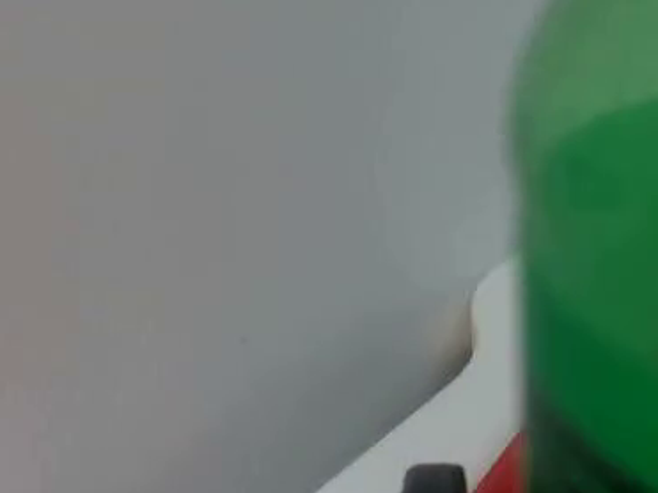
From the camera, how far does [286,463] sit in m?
0.32

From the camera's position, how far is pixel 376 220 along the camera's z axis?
0.32m

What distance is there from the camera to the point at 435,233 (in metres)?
0.35

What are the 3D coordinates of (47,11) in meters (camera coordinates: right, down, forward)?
(-0.055, -0.046, 0.221)

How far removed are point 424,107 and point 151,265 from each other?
0.10m

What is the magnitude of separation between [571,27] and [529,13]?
30mm

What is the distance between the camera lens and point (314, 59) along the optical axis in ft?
0.93

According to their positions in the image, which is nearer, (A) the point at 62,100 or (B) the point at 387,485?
(A) the point at 62,100

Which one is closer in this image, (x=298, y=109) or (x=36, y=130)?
(x=36, y=130)

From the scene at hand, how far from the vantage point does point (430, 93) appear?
32.3 cm

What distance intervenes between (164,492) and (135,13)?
0.399ft

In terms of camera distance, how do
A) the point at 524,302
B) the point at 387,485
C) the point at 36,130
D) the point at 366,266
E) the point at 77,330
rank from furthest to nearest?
1. the point at 524,302
2. the point at 366,266
3. the point at 387,485
4. the point at 77,330
5. the point at 36,130

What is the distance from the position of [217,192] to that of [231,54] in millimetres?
34

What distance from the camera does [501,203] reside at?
0.37 metres

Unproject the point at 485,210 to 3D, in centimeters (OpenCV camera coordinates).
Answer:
(5.3, -1.2, 36.6)

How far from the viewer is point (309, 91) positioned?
0.28 metres

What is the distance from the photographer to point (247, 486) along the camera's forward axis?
1.006 ft

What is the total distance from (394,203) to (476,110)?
4.6 cm

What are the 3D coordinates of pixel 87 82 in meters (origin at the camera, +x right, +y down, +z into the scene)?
(-0.050, -0.034, 0.233)

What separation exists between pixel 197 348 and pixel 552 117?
6.44 inches

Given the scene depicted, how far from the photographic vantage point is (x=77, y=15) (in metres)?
0.23

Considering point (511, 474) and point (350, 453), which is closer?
point (511, 474)

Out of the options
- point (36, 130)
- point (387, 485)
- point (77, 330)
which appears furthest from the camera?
point (387, 485)
